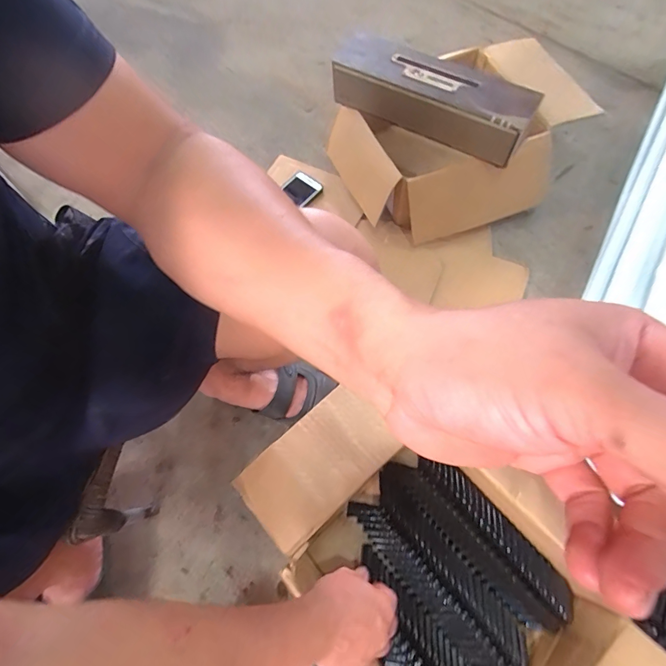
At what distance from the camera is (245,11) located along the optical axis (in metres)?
1.368

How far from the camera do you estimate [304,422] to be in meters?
0.583

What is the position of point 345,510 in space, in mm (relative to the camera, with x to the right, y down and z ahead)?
(21, 283, 623)

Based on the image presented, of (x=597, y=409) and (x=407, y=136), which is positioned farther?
(x=407, y=136)

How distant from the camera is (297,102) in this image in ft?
3.469

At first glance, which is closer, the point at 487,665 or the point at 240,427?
the point at 487,665

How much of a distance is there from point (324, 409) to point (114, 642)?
373 millimetres

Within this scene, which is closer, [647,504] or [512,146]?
[647,504]

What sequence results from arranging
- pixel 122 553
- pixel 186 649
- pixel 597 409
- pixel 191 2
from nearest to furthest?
pixel 597 409
pixel 186 649
pixel 122 553
pixel 191 2

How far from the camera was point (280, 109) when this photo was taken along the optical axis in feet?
3.534

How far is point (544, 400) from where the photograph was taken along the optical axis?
0.115 metres

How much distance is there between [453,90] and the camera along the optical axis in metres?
0.704

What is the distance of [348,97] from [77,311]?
0.692 meters

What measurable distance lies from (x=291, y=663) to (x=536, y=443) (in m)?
0.344

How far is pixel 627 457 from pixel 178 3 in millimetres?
2016

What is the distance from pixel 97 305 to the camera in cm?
37.7

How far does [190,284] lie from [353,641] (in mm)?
379

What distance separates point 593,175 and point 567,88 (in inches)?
8.53

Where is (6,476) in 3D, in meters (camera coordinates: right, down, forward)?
(-0.333, 0.146, 0.396)

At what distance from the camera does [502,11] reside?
116.4 cm

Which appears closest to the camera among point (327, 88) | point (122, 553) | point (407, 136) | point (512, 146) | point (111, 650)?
point (111, 650)

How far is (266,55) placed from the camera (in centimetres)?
122.9

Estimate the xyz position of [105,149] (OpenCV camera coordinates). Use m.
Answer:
(-0.157, -0.127, 0.269)
